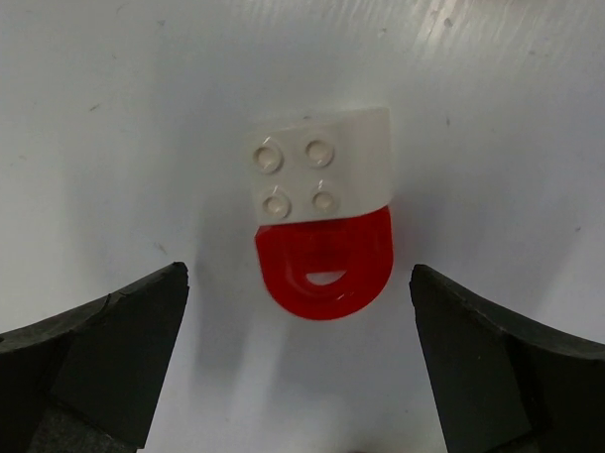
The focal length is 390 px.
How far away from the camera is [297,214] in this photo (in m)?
0.131

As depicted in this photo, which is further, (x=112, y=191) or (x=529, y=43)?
(x=112, y=191)

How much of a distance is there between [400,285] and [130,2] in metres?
0.141

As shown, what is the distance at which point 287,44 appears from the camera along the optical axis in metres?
0.127

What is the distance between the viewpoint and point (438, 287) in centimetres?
11.6

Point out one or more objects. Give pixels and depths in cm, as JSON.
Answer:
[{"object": "red rounded lego", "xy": [325, 265], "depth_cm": 14.0}, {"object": "white four-stud lego", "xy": [317, 167], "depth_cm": 12.2}]

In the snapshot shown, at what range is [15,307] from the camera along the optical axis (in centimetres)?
18.6

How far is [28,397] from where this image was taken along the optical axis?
0.069 m

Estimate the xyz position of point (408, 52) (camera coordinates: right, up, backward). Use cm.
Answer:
(3.4, 5.6, -12.4)

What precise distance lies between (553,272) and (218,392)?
160 mm

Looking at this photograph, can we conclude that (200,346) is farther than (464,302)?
Yes

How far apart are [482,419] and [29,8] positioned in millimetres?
181

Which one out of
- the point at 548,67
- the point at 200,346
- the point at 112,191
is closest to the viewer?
the point at 548,67

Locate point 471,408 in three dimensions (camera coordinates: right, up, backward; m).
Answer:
(0.040, -0.044, -0.092)

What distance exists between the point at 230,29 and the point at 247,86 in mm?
18

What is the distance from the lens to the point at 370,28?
12.2 centimetres

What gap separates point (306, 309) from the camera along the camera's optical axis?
0.149 metres

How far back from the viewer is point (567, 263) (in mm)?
147
